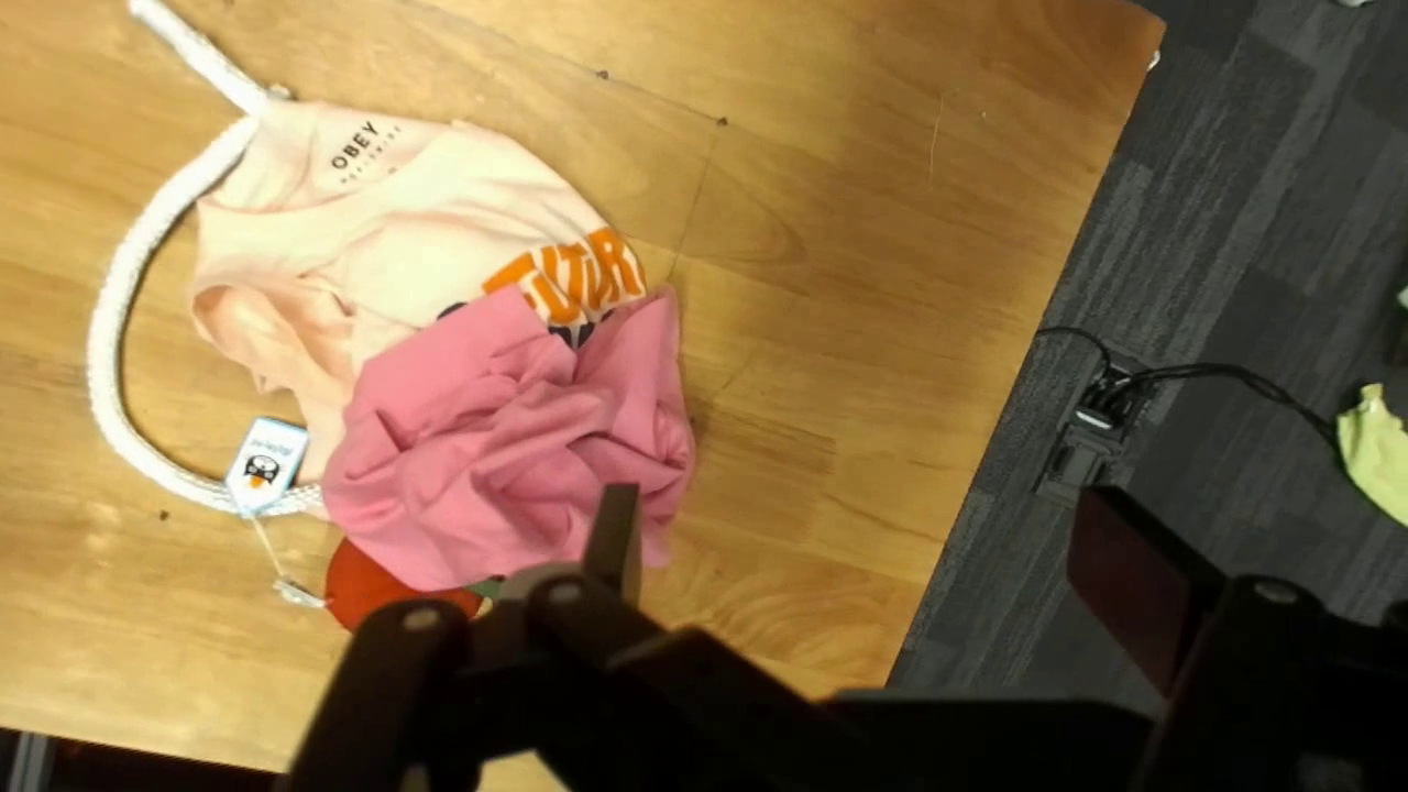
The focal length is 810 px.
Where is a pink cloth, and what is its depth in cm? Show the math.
Position in the image: (506, 421)
Edge pixels: (331, 455), (685, 415)
Apparent size = sqrt((685 - 331)^2 + (455 - 415)^2) = 356 px
True size: about 17.3 cm
Distance from the camera = focal length * true size / apparent size = 810 * 17.3 / 356 = 39.4 cm
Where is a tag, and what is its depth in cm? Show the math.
Position in the image: (276, 441)
Edge pixels: (241, 515), (286, 423)
Apparent size = sqrt((286 - 241)^2 + (515 - 423)^2) = 102 px
True size: about 5.4 cm
Distance from the camera = focal length * true size / apparent size = 810 * 5.4 / 102 = 42.9 cm
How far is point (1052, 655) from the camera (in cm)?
159.7
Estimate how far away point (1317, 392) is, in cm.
154.4
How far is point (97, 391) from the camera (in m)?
0.422
